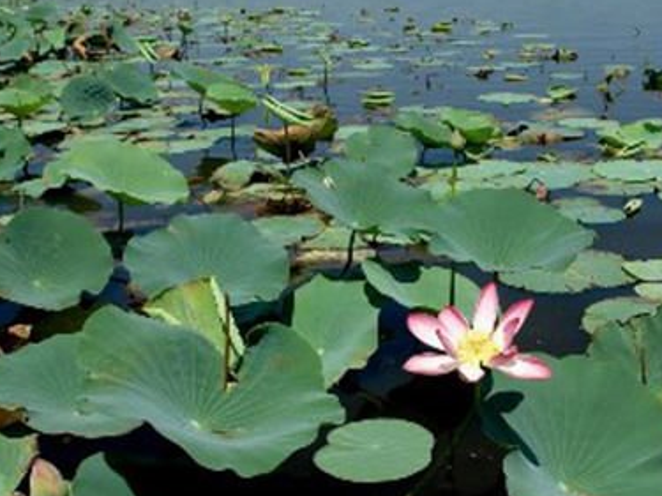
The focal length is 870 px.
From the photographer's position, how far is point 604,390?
5.99ft

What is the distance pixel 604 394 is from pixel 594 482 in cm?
19

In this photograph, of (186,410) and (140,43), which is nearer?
(186,410)

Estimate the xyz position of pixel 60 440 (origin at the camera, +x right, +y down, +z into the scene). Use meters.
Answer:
(-0.74, 0.53, 2.42)

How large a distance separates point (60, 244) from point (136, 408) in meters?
1.38

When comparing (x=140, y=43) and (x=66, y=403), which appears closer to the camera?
(x=66, y=403)

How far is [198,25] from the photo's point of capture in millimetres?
12159

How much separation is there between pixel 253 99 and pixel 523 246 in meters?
2.58

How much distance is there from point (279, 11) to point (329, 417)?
1277 centimetres

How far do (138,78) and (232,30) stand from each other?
5994 mm

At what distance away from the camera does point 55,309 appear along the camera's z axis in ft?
9.08

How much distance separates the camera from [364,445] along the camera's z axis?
198 cm

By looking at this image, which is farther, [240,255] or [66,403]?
[240,255]

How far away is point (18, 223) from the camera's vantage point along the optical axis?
2.83 m

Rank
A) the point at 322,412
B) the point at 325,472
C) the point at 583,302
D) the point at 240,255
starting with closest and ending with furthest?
1. the point at 322,412
2. the point at 325,472
3. the point at 240,255
4. the point at 583,302

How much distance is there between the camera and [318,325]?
2.41 m

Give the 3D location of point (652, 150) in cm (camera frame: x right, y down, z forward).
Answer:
(191, -57, 512)

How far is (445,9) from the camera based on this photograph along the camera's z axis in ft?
46.9

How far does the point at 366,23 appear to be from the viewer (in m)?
12.5

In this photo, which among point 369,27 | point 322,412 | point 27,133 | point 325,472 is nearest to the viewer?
point 322,412

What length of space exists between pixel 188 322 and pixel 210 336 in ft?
0.33

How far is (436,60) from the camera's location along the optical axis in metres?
8.96

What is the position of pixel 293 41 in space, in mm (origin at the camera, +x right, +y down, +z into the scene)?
(-408, -2402, 10619)
